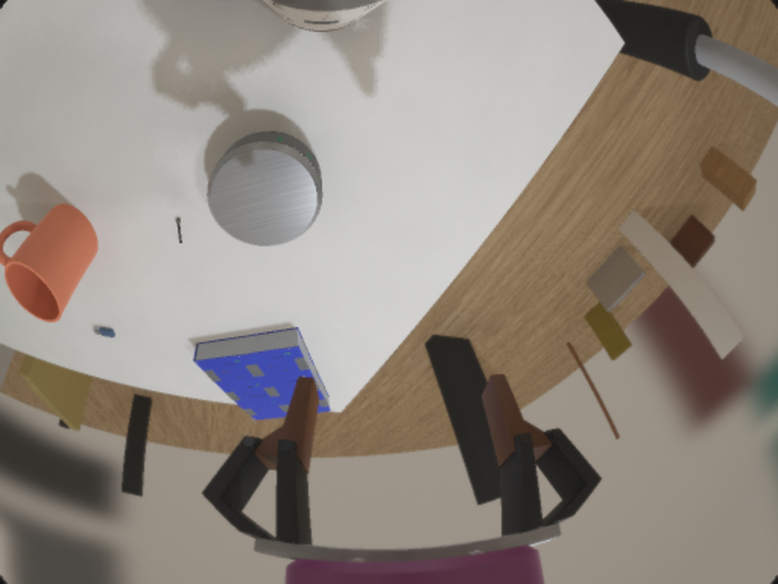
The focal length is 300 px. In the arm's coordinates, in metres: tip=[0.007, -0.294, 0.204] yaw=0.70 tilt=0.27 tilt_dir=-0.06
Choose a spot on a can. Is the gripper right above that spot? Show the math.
Can: pixel (266, 189)
Going straight down, the gripper lands at: (354, 203)
Offset right in the image ≈ -0.063 m
Offset up in the image ≈ 0.041 m
Image right, in the arm's axes = (cos(yaw), sin(yaw)) = (cos(0.70), sin(0.70)) = (0.765, 0.644)
Image up, in the arm's axes = (-sin(yaw), cos(yaw)) = (-0.644, 0.765)
Move = offset right × image right + offset up × image up = -0.063 × (0.765, 0.644) + 0.041 × (-0.644, 0.765) = (-0.075, -0.009) m
Target = tip + move = (0.007, -0.294) + (-0.075, -0.009) = (-0.068, -0.303) m
Length of the move = √((-0.075)² + (-0.009)²) = 0.076 m
Lined up (within 0.02 m)? 0.076 ≥ 0.02, so no
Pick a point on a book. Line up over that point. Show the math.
Book: pixel (260, 370)
Going straight down, the gripper lands at: (354, 203)
Offset right in the image ≈ -0.139 m
Offset up in the image ≈ -0.195 m
Image right, in the arm's axes = (cos(yaw), sin(yaw)) = (cos(0.70), sin(0.70)) = (0.765, 0.644)
Image up, in the arm's axes = (-sin(yaw), cos(yaw)) = (-0.644, 0.765)
Move = offset right × image right + offset up × image up = -0.139 × (0.765, 0.644) + (-0.195) × (-0.644, 0.765) = (0.019, -0.239) m
Target = tip + move = (0.007, -0.294) + (0.019, -0.239) = (0.026, -0.533) m
Length of the move = √(0.019² + (-0.239)²) = 0.240 m
Already lined up (within 0.02 m)? 0.240 ≥ 0.02, so no
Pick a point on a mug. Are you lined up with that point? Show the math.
Mug: pixel (64, 265)
Going straight down, the gripper lands at: (354, 203)
Offset right in the image ≈ -0.259 m
Offset up in the image ≈ 0.035 m, ignoring height (the point only appears below the landing spot because of the viewpoint)
Image right, in the arm's axes = (cos(yaw), sin(yaw)) = (cos(0.70), sin(0.70)) = (0.765, 0.644)
Image up, in the arm's axes = (-sin(yaw), cos(yaw)) = (-0.644, 0.765)
Move = offset right × image right + offset up × image up = -0.259 × (0.765, 0.644) + 0.035 × (-0.644, 0.765) = (-0.221, -0.140) m
Target = tip + move = (0.007, -0.294) + (-0.221, -0.140) = (-0.214, -0.434) m
Length of the move = √((-0.221)² + (-0.140)²) = 0.262 m
Lined up (within 0.02 m)? 0.262 ≥ 0.02, so no
